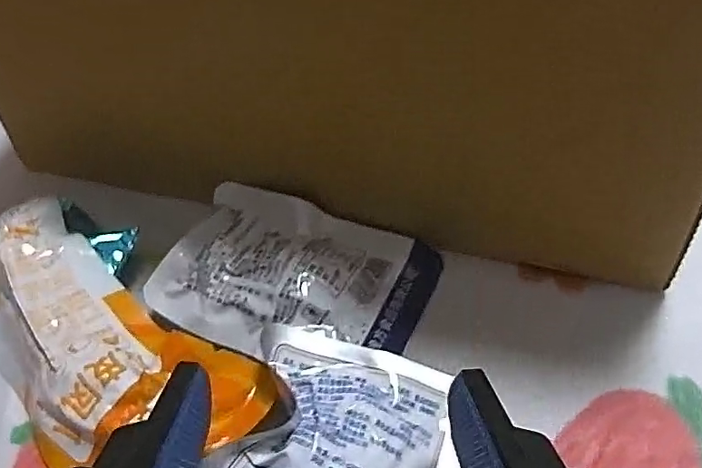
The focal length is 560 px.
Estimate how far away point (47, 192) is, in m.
0.249
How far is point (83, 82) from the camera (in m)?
0.198
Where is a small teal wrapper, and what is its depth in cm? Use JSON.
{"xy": [102, 240], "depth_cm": 19.5}
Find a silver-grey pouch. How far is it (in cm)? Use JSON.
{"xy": [290, 270], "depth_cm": 17.0}
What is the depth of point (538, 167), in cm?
15.1
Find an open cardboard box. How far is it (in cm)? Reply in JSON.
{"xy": [363, 68], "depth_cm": 15.0}
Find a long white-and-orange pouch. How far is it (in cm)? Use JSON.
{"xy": [82, 340], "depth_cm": 15.7}
